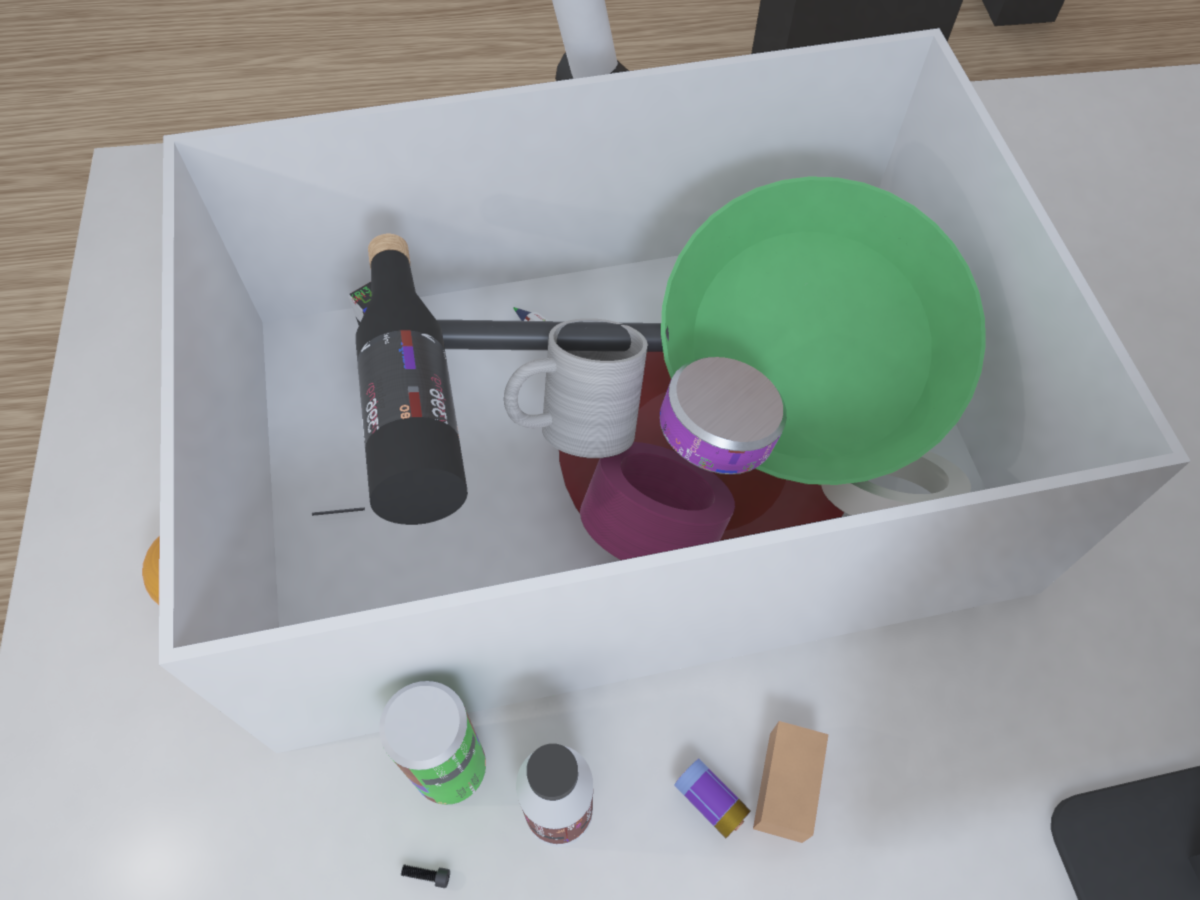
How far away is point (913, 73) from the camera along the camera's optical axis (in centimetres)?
79.2

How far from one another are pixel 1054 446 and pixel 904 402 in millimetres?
110

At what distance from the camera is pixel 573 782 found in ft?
1.817

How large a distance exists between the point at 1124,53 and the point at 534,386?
183.0cm

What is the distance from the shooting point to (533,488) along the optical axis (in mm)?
807

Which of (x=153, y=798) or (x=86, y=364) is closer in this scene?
(x=153, y=798)

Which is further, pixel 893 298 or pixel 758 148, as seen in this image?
pixel 758 148

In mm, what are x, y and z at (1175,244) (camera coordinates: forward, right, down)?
(948, 565, -202)

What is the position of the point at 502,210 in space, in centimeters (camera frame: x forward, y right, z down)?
(82.9, -8.4, -20.6)

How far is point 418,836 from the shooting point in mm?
676

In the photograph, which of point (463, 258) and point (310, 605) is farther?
point (463, 258)

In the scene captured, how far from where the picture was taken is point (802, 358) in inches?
29.73

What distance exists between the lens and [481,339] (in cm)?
69.9

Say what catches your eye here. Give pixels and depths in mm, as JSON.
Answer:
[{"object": "battery", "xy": [712, 798], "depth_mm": 666}, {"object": "block", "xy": [791, 782], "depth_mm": 659}]

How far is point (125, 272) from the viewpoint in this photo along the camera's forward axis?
3.013ft

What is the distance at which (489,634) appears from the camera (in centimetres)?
57.9

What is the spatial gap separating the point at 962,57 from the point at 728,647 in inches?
69.27

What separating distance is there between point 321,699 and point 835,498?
1.289 ft
